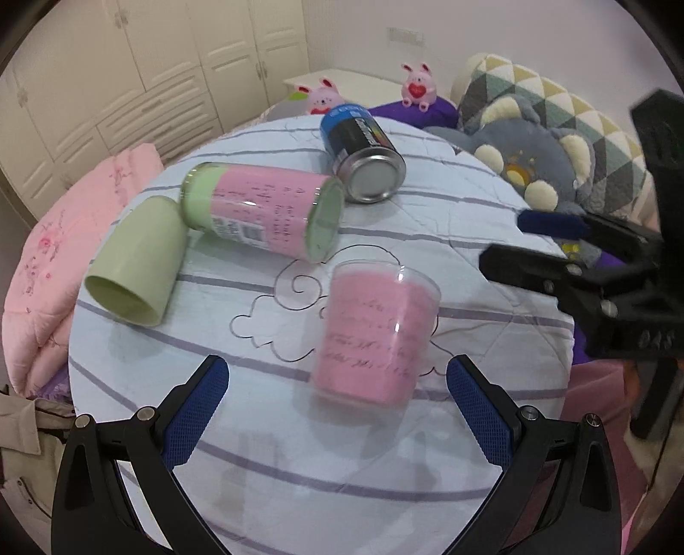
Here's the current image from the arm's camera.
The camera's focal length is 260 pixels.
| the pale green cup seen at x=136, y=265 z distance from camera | 15cm. |
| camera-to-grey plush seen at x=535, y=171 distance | 51cm. |
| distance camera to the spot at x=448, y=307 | 18cm. |
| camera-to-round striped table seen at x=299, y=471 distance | 13cm. |
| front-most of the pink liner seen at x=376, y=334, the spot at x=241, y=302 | The pink liner seen at x=376, y=334. |
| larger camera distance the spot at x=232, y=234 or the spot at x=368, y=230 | The spot at x=368, y=230. |
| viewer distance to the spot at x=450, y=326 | 17cm. |
